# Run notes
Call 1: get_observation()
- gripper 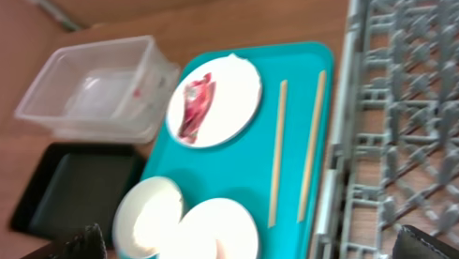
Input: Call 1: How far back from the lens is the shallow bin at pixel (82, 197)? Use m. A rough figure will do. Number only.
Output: 0.61
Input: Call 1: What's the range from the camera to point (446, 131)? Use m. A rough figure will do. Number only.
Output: 0.33
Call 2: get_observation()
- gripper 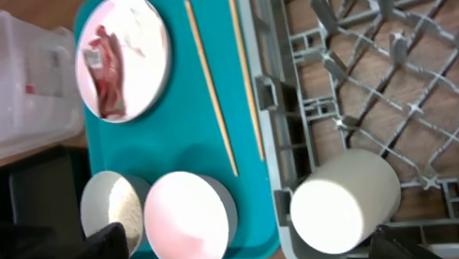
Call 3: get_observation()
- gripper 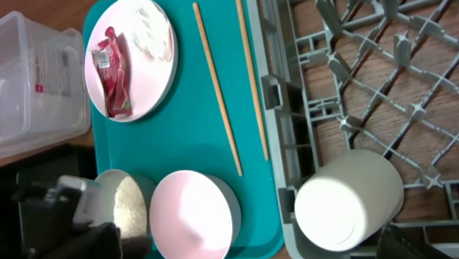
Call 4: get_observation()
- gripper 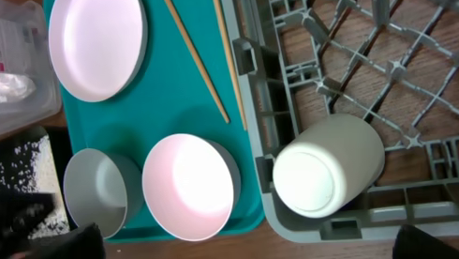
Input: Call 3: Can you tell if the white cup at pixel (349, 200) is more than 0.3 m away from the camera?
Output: no
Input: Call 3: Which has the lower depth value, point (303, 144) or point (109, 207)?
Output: point (303, 144)
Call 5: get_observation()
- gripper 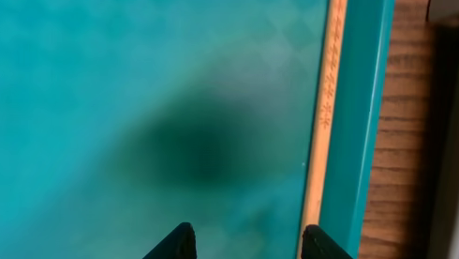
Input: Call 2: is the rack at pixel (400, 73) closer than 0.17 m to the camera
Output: no
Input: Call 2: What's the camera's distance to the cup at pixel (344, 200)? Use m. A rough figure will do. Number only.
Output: 0.20
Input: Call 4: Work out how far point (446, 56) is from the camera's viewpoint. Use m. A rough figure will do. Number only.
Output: 0.25
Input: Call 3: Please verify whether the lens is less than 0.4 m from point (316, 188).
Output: yes
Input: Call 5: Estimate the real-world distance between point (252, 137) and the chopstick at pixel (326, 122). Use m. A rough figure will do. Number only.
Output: 0.03
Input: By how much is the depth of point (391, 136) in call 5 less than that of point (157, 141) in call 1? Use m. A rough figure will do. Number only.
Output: 0.43
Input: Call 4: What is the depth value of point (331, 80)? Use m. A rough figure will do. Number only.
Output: 0.25
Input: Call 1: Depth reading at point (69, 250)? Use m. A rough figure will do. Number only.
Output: 0.08
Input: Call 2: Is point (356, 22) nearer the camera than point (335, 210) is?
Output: no
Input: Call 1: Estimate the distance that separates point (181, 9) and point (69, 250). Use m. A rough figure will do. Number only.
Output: 0.78
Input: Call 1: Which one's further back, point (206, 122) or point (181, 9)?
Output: point (181, 9)
